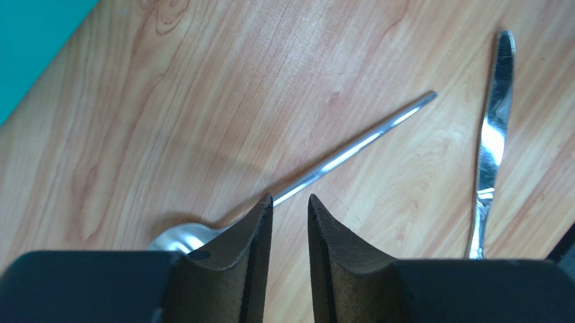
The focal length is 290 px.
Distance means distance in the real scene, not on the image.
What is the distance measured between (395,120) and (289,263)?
122 mm

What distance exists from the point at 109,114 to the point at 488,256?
0.303 meters

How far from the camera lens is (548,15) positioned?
0.610 ft

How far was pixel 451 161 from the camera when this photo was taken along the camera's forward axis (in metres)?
0.208

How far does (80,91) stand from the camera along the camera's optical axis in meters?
0.144

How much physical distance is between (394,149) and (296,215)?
79 mm

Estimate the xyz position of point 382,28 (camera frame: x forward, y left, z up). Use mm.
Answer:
(166, -52, 78)

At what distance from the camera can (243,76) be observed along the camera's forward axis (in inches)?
6.24

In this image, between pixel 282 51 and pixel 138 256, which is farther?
pixel 282 51

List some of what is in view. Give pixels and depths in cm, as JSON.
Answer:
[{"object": "slim silver metal spoon", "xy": [357, 143], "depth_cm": 18.6}]

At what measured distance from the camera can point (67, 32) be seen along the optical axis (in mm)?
128

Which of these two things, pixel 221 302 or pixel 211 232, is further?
pixel 211 232

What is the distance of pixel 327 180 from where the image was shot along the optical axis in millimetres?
191

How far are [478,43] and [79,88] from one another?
0.230 meters

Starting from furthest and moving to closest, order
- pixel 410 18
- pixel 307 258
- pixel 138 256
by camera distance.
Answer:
pixel 307 258 → pixel 410 18 → pixel 138 256

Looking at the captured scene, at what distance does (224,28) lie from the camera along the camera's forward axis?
14.9cm

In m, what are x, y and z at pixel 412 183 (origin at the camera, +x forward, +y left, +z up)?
(0.207, -0.086, -0.013)

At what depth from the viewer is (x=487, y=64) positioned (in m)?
0.188
